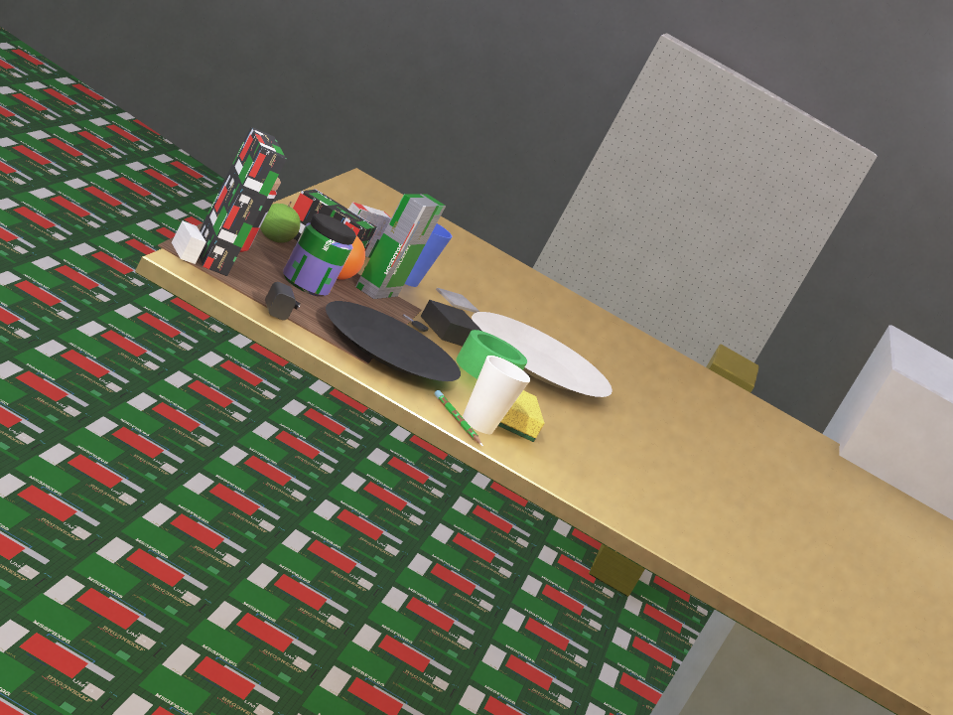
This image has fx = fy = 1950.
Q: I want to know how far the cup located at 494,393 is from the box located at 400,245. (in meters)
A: 0.42 m
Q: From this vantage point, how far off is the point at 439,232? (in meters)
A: 3.29 m
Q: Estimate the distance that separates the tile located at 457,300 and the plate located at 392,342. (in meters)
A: 0.42 m
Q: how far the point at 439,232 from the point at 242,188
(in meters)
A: 0.60 m
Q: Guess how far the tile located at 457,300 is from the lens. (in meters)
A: 3.31 m
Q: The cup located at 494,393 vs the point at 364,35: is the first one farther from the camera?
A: No
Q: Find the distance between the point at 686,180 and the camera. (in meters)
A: 5.99 m
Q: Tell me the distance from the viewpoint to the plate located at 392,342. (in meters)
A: 2.91 m
